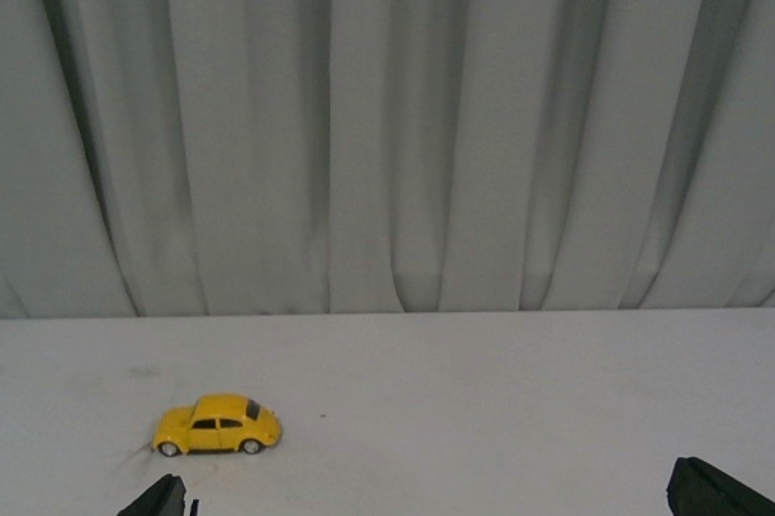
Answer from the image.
Need to know how long the toy at 225,423 is before moving on. In metres, please. Reply in plain English.

close to 0.096 meters

Looking at the toy at 225,423, how wide is it? In metres, please. Reply in plain English.

Around 0.046 meters across.

